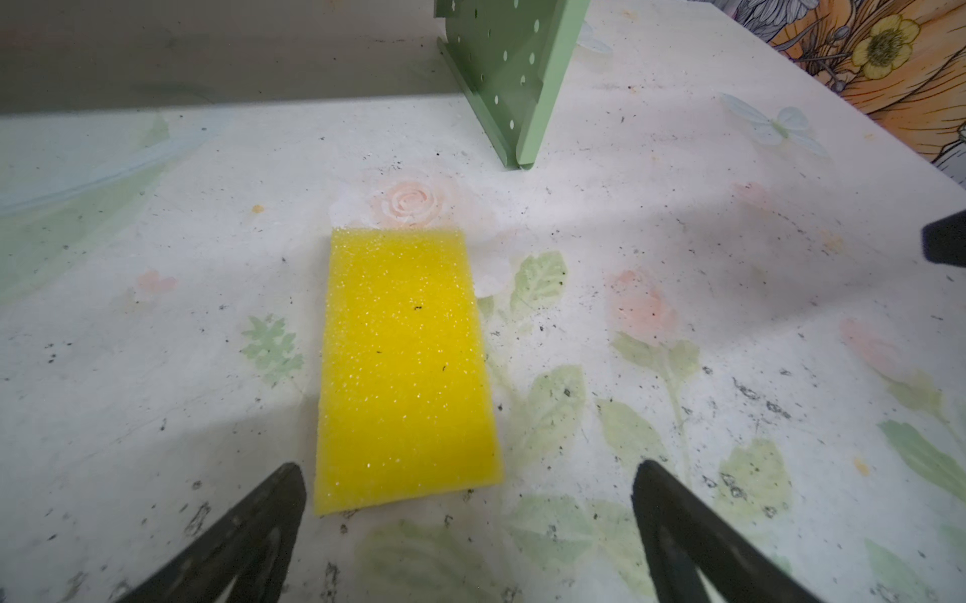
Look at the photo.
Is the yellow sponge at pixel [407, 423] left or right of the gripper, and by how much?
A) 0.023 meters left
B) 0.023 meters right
A
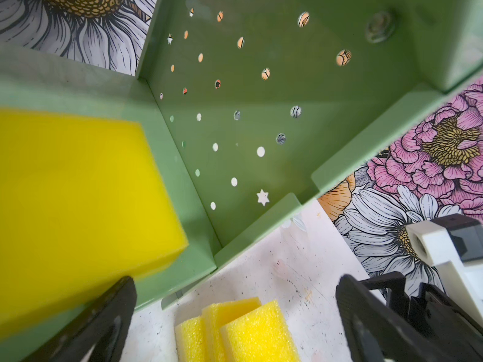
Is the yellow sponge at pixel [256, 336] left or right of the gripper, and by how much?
0.019 meters right
